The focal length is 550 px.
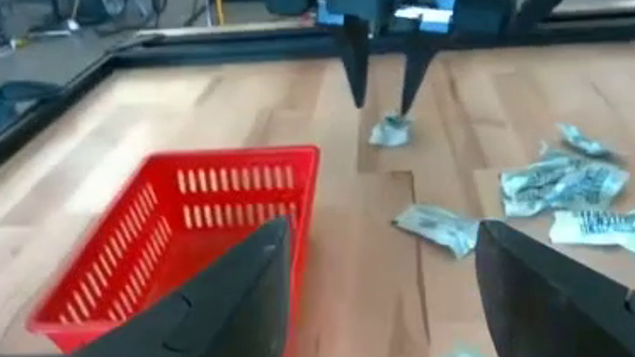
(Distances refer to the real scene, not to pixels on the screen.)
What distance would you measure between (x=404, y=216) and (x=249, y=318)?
29.9cm

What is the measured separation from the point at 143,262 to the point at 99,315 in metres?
0.052

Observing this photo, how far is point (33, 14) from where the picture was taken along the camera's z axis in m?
4.051

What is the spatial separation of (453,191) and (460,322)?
0.411 ft

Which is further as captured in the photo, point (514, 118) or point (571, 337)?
point (514, 118)

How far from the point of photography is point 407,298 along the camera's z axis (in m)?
0.303

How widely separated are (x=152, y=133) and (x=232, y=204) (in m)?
0.200

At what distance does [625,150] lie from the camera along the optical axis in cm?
40.7

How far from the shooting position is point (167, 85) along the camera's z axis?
630 millimetres

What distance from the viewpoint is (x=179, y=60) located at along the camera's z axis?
693 mm

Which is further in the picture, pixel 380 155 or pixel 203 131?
pixel 203 131

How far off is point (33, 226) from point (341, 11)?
26.6 centimetres

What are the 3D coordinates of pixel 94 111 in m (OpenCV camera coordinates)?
(-0.234, -0.071, 0.584)

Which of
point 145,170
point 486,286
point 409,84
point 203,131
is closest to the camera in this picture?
point 486,286

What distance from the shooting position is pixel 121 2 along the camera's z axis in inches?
144.37

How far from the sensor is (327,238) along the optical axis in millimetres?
357

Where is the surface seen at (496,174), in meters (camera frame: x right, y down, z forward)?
(0.131, -0.003, 0.400)

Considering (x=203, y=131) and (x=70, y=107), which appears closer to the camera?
(x=203, y=131)

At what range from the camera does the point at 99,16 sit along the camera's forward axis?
368.7 centimetres

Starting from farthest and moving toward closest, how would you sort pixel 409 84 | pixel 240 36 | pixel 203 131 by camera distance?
pixel 240 36 > pixel 203 131 > pixel 409 84

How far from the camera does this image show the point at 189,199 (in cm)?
36.2

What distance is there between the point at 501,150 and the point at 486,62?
0.202m

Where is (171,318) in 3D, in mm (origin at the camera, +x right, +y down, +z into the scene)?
(-17, 17, 68)
